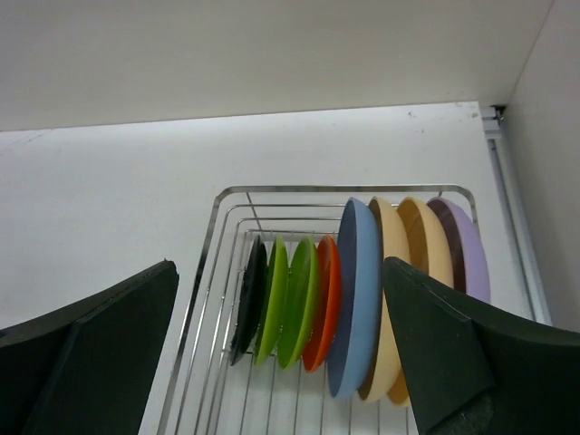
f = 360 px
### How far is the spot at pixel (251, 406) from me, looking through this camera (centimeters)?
roughly 42.7 cm

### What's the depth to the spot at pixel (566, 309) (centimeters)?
roughly 42.3 cm

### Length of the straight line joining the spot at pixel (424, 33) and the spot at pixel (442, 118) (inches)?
roughly 5.6 in

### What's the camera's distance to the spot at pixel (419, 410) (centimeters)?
roughly 10.9 cm

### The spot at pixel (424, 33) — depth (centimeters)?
roughly 49.6 cm

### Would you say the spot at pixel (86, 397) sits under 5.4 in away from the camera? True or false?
true

